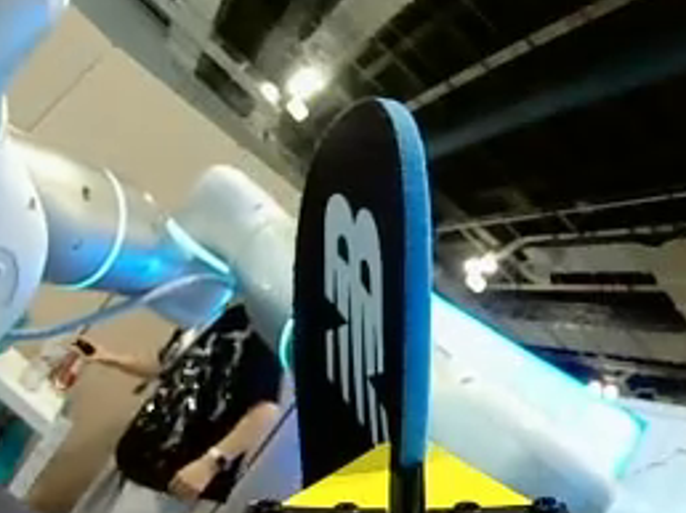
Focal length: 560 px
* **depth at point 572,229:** 657.7 cm
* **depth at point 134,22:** 769.0 cm
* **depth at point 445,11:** 550.6 cm
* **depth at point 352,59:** 685.4 cm
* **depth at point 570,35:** 472.3 cm
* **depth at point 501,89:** 573.3 cm
